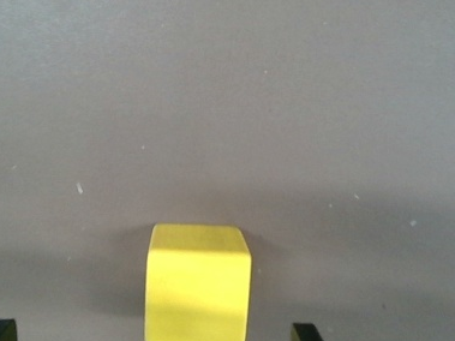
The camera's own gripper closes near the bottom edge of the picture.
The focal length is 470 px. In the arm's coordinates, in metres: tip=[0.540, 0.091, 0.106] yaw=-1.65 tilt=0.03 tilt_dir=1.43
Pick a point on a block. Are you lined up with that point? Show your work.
Block: at (198, 264)
Spot straight below the gripper: (169, 276)
Gap right in the picture ≈ 0.014 m
Gap up in the picture ≈ 0.006 m
Picture right, in the arm's axes = (cos(yaw), sin(yaw)) = (cos(-1.65), sin(-1.65)) = (-0.079, -0.997)
Picture up, in the arm's axes = (-sin(yaw), cos(yaw)) = (0.997, -0.079)
Move = gap right · picture right + gap up · picture up = 0.014 · (-0.079, -0.997) + 0.006 · (0.997, -0.079) = (0.005, -0.014) m
New position = tip + move = (0.540, 0.091) + (0.005, -0.014) = (0.545, 0.077) m
Length of the move = √(0.005² + (-0.014)²) = 0.015 m
Lined up (within 0.02 m)? 0.015 < 0.02, so yes
